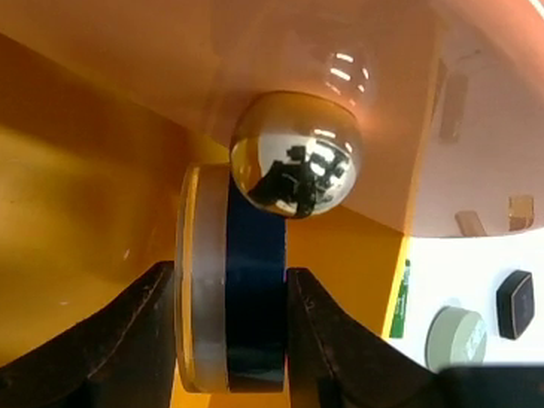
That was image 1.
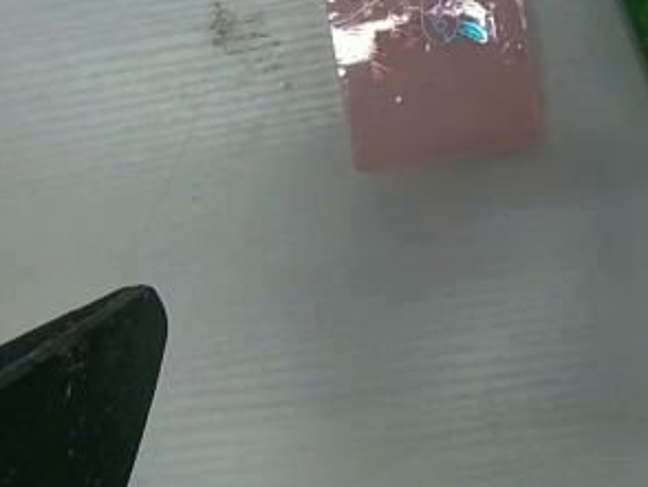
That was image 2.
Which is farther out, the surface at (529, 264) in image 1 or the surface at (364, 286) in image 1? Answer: surface at (529, 264) in image 1
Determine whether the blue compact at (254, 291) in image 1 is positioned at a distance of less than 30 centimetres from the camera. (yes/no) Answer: Yes.
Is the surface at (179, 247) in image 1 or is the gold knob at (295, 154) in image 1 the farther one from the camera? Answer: surface at (179, 247) in image 1
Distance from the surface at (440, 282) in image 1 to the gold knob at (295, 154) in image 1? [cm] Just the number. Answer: 51.7
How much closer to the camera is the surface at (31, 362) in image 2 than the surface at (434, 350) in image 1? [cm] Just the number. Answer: 44.2
